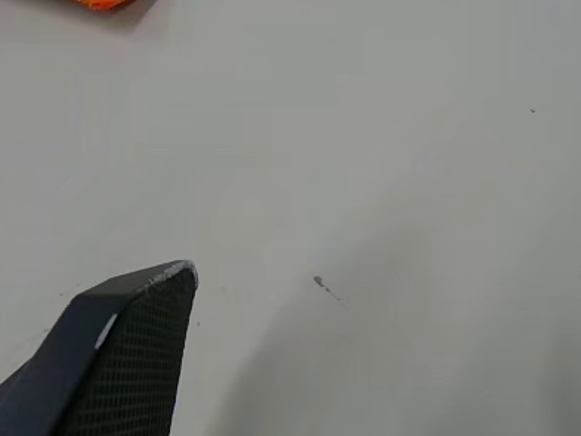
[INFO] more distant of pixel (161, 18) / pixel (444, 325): Pixel (161, 18).
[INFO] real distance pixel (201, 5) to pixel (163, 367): 15 cm.
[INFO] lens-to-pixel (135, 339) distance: 8 cm.
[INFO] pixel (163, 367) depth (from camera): 9 cm.
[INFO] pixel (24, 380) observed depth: 6 cm.
